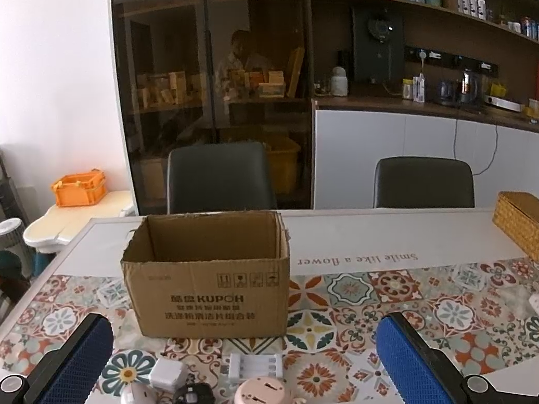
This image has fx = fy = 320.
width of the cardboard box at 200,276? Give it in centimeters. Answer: 23
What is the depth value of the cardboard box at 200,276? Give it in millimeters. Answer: 417
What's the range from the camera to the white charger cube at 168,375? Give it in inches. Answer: 15
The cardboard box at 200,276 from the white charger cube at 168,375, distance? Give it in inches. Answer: 6
